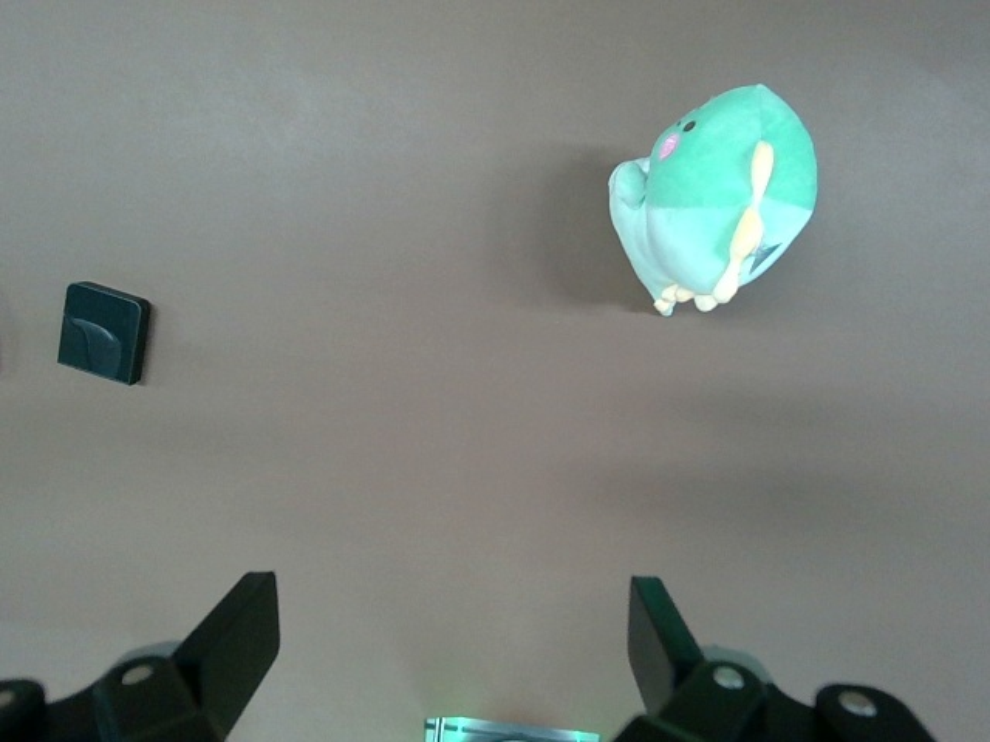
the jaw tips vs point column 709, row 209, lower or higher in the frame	lower
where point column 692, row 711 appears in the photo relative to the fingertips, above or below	below
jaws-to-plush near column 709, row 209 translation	right 5.5 inches, up 5.3 inches, forward 8.4 inches
